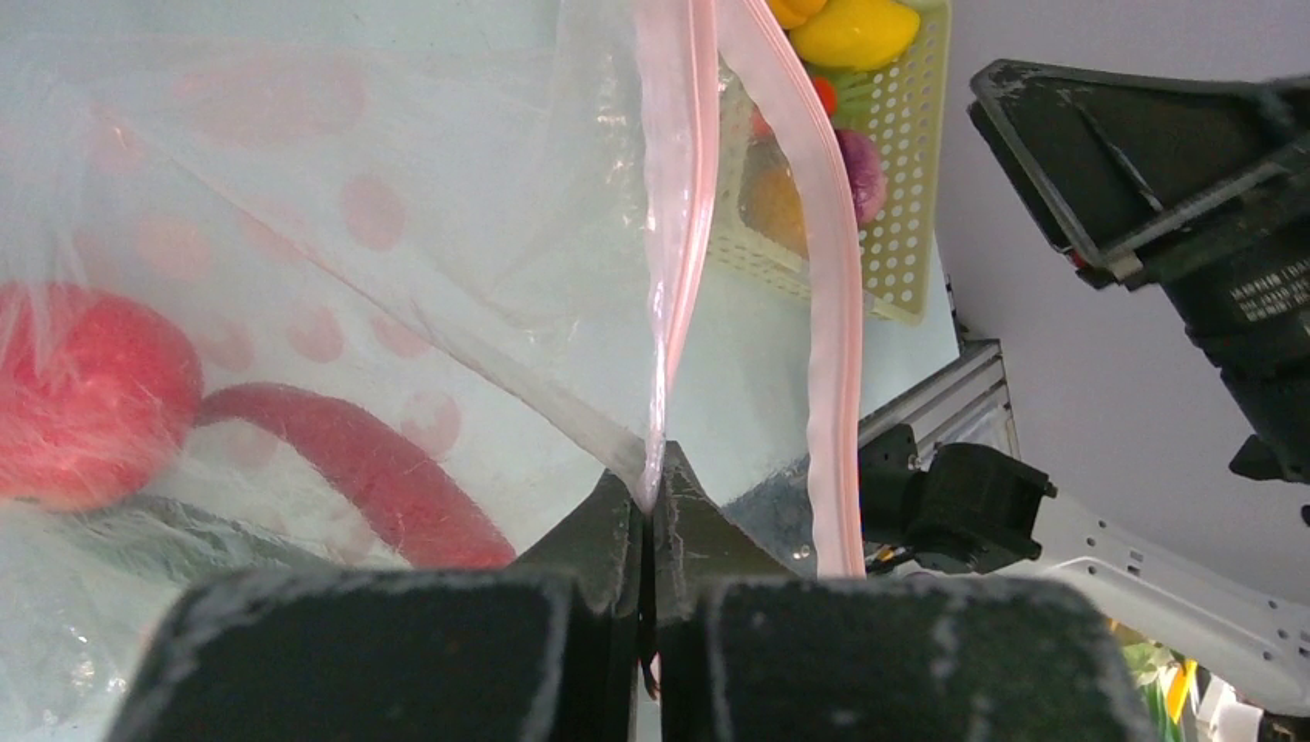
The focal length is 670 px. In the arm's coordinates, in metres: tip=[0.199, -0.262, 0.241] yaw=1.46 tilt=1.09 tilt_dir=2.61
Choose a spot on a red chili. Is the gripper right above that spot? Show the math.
Red chili: pixel (369, 462)
Going straight down, the gripper lands at: (367, 437)
Error right in the image ≈ 0.001 m
Error up in the image ≈ -0.013 m
Image right, in the arm's axes = (cos(yaw), sin(yaw)) = (cos(1.46), sin(1.46)) = (0.111, 0.994)
Image up, in the arm's axes = (-sin(yaw), cos(yaw)) = (-0.994, 0.111)
Move = error right × image right + error up × image up = 0.001 × (0.111, 0.994) + (-0.013) × (-0.994, 0.111) = (0.013, 0.000) m
Goal = tip + move = (0.199, -0.262) + (0.013, 0.000) = (0.212, -0.262) m
Length of the move = √(0.013² + 0.000²) = 0.013 m
Lined up (within 0.02 m)? 0.013 < 0.02, so yes
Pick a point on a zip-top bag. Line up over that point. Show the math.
Zip-top bag: pixel (386, 232)
Going straight down, the gripper lands at: (367, 437)
Error right in the image ≈ 0.006 m
Error up in the image ≈ 0.104 m
Image right, in the arm's axes = (cos(yaw), sin(yaw)) = (cos(1.46), sin(1.46)) = (0.111, 0.994)
Image up, in the arm's axes = (-sin(yaw), cos(yaw)) = (-0.994, 0.111)
Move = error right × image right + error up × image up = 0.006 × (0.111, 0.994) + 0.104 × (-0.994, 0.111) = (-0.103, 0.018) m
Goal = tip + move = (0.199, -0.262) + (-0.103, 0.018) = (0.096, -0.244) m
Length of the move = √((-0.103)² + 0.018²) = 0.105 m
Lined up to begin with (within 0.02 m)? 0.105 ≥ 0.02, so no
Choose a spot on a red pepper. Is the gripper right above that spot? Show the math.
Red pepper: pixel (79, 402)
Going straight down, the gripper lands at: (367, 437)
Error right in the image ≈ -0.110 m
Error up in the image ≈ 0.016 m
Image right, in the arm's axes = (cos(yaw), sin(yaw)) = (cos(1.46), sin(1.46)) = (0.111, 0.994)
Image up, in the arm's axes = (-sin(yaw), cos(yaw)) = (-0.994, 0.111)
Move = error right × image right + error up × image up = -0.110 × (0.111, 0.994) + 0.016 × (-0.994, 0.111) = (-0.028, -0.108) m
Goal = tip + move = (0.199, -0.262) + (-0.028, -0.108) = (0.171, -0.370) m
Length of the move = √((-0.028)² + (-0.108)²) = 0.112 m
Lined up (within 0.02 m)? 0.112 ≥ 0.02, so no
